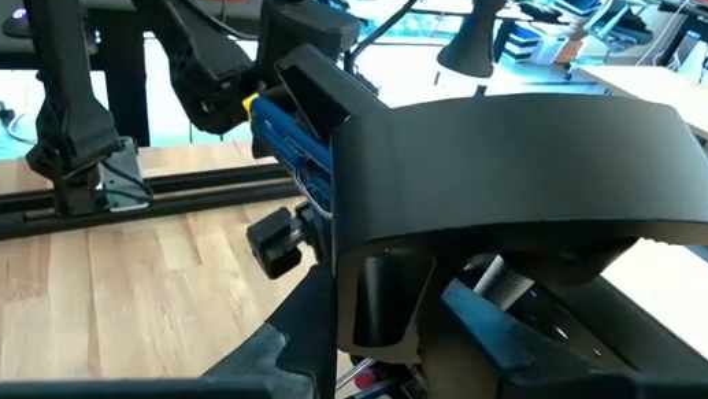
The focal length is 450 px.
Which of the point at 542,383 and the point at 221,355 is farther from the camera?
the point at 221,355

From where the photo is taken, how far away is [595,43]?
3.805 metres

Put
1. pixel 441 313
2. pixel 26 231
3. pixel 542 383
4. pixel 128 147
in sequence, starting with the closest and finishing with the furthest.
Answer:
pixel 542 383
pixel 441 313
pixel 26 231
pixel 128 147

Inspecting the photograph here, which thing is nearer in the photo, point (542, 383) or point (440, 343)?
point (542, 383)

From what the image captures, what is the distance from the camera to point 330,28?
318 millimetres

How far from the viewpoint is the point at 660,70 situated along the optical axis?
95.31 inches

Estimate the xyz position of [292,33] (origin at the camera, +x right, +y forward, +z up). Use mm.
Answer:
(-45, 319, 119)

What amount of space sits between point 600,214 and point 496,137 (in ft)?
0.061

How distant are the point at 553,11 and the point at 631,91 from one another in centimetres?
111.5

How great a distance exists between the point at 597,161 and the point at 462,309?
33 millimetres

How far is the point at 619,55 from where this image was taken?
3734 mm

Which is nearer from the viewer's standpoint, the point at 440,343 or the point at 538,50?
the point at 440,343

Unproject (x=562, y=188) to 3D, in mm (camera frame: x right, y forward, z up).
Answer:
(30, 66, 2)

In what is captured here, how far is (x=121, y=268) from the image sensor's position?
1.800ft

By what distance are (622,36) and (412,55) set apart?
5.807ft

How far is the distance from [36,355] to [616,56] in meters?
4.362

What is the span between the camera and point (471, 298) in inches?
3.35

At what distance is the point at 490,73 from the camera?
1.952 meters

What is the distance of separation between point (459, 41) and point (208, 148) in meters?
1.444

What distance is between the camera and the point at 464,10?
7.652ft

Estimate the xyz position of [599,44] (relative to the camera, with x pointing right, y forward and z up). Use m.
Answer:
(2.053, 3.796, 1.298)

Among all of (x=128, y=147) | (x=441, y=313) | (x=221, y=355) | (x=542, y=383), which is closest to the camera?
(x=542, y=383)

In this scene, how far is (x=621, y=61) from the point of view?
147.37 inches
